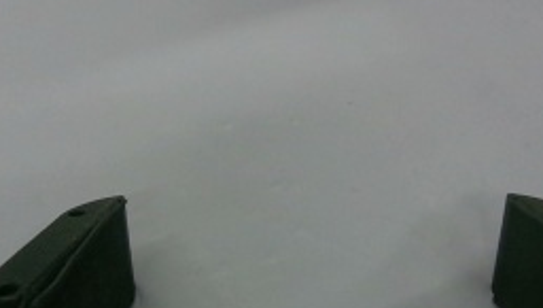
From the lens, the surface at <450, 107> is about five inches away.
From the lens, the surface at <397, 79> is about five inches away.
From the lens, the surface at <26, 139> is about five inches away.
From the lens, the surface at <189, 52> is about five inches away.
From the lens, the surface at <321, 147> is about five inches away.
